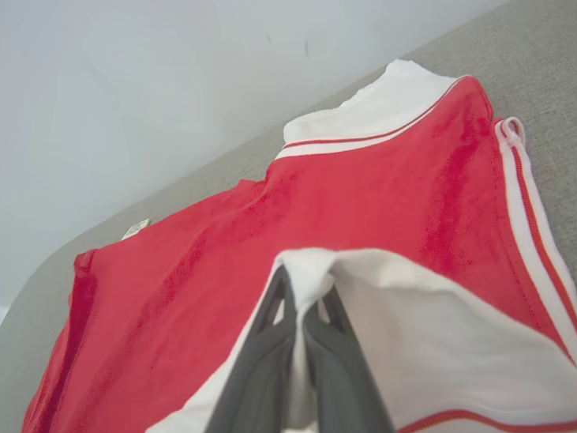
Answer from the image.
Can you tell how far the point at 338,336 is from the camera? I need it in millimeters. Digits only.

79

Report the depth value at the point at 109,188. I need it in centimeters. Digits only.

73.0

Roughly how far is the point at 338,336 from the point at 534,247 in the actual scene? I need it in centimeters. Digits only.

13.5

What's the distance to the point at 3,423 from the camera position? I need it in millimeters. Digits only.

365

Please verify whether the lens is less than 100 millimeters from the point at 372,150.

no

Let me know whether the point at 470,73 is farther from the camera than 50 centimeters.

no

